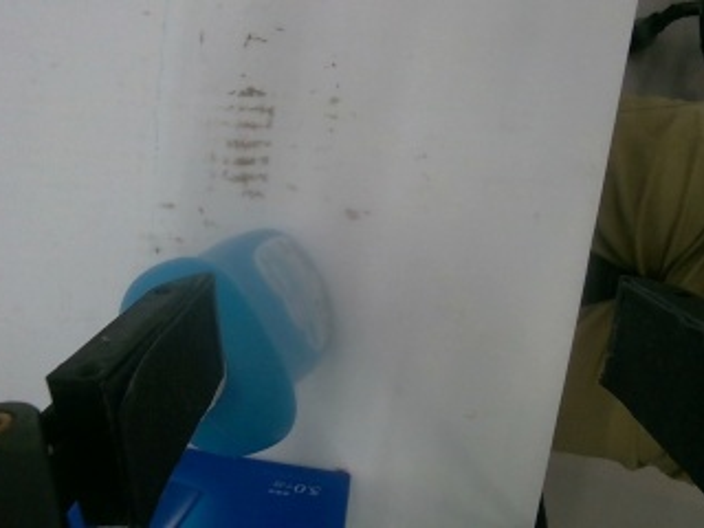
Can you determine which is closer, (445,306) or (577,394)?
(445,306)

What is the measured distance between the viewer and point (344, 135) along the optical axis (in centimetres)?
31.7

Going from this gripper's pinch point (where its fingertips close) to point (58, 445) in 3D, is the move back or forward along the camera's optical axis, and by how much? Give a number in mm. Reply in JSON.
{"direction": "back", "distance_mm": 49}

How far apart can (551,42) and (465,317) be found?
0.618ft

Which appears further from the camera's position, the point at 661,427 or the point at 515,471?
the point at 515,471

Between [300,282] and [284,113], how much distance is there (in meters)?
0.11

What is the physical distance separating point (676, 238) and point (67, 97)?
1.724 feet

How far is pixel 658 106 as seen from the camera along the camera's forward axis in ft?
1.38

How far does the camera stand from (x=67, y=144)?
329mm

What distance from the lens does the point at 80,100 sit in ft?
1.06

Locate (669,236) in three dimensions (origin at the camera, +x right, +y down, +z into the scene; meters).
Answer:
(0.308, -0.027, 0.451)

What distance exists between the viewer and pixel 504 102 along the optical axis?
0.31 meters

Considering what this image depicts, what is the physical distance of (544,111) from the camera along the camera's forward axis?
0.31 m

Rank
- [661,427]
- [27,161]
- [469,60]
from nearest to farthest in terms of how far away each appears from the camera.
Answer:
[661,427] → [469,60] → [27,161]

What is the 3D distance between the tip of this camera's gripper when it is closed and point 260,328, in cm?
7.9

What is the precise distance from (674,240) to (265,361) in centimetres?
44.1

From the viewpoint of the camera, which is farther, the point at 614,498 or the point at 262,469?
the point at 614,498

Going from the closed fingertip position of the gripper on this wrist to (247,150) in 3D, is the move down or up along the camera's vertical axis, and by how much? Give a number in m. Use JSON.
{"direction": "up", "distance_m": 0.084}

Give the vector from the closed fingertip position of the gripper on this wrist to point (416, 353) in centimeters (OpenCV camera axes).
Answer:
(3.3, 5.5, 22.0)

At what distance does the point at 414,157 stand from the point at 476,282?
0.310ft

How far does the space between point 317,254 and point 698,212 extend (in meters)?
0.36

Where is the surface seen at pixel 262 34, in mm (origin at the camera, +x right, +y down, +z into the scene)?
(-58, -150, 312)

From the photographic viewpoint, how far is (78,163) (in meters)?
0.33

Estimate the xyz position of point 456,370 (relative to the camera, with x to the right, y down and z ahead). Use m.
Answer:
(0.073, 0.075, 0.333)

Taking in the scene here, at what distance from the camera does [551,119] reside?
0.31 metres

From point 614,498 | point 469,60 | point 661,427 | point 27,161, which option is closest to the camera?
point 661,427

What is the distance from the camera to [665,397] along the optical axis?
80 mm
